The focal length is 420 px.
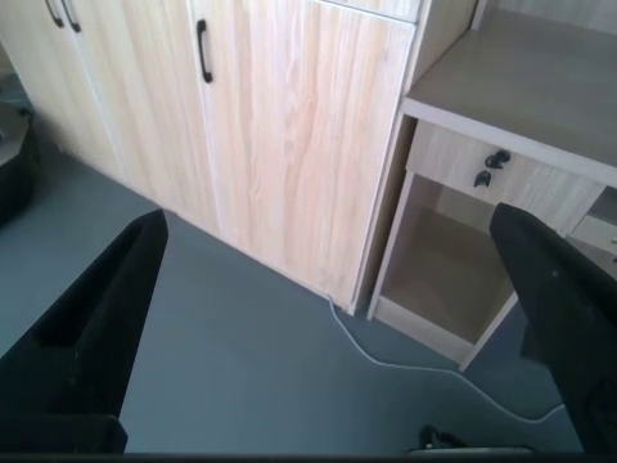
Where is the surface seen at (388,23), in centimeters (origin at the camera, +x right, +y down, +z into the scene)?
(11.2, -29.4, 61.7)

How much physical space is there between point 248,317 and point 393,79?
0.702 m

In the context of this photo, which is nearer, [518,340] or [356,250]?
[356,250]

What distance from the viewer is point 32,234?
4.051 feet

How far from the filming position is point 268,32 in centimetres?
71.9

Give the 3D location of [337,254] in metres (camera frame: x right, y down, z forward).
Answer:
(0.063, 0.052, 0.983)

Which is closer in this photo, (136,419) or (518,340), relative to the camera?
(136,419)

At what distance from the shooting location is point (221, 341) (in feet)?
3.484

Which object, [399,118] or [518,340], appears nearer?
[399,118]

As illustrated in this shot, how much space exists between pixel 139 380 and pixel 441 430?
0.703m

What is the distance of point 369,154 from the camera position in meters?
0.769

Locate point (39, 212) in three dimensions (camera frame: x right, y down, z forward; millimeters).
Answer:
(-846, -58, 1291)

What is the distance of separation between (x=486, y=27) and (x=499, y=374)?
782 mm

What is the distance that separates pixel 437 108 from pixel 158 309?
0.832 metres

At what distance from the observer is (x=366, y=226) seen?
0.882m

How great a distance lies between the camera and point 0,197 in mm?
1183

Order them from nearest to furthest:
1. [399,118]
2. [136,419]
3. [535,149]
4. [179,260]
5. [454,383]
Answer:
[535,149] < [399,118] < [136,419] < [454,383] < [179,260]

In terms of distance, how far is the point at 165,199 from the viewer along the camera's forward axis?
4.028ft

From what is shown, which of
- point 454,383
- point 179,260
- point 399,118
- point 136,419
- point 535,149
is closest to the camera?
point 535,149

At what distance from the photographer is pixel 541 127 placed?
0.641m

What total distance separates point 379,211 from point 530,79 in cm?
33.4

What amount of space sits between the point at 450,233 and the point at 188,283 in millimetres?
732

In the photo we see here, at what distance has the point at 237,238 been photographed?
1.156 metres
